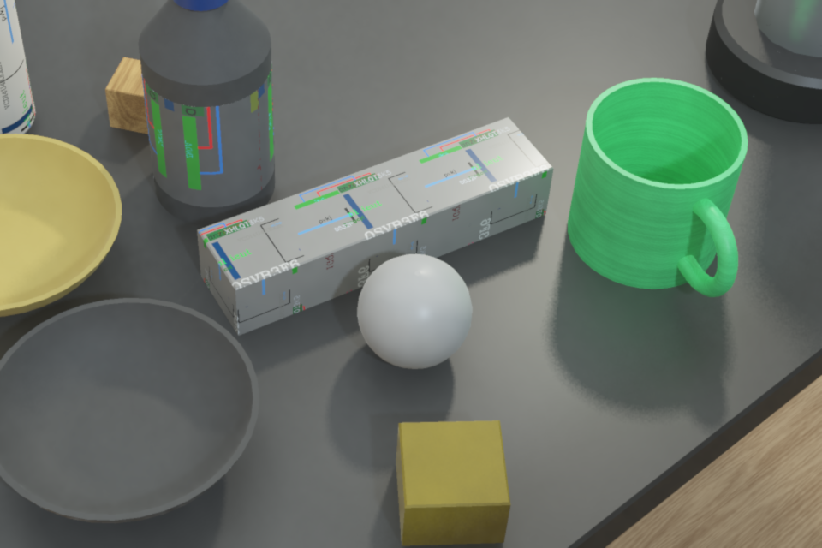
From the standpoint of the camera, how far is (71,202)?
79.2 centimetres

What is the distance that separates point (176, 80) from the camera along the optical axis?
0.725 metres

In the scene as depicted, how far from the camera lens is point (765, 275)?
0.795m

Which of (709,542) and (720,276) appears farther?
(709,542)

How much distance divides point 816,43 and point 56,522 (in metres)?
0.504

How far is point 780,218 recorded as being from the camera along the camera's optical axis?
0.824 meters

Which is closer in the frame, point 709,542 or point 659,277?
point 659,277

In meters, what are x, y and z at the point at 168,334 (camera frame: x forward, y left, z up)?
(0.725, 0.119, -0.030)

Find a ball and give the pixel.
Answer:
[414,311]

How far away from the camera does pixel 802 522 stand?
1.708 m

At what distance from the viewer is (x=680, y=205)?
73.8 centimetres

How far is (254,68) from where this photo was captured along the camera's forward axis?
0.734 m

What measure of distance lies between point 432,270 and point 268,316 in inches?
3.74

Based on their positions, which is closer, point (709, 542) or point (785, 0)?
point (785, 0)

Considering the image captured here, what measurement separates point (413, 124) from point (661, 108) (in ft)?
0.490

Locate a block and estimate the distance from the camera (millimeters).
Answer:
(452, 483), 657 millimeters

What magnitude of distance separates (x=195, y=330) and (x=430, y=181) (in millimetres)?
150

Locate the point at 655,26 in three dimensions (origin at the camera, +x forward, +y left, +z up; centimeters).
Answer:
(93.2, -15.4, 15.6)

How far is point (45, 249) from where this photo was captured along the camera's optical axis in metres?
0.778
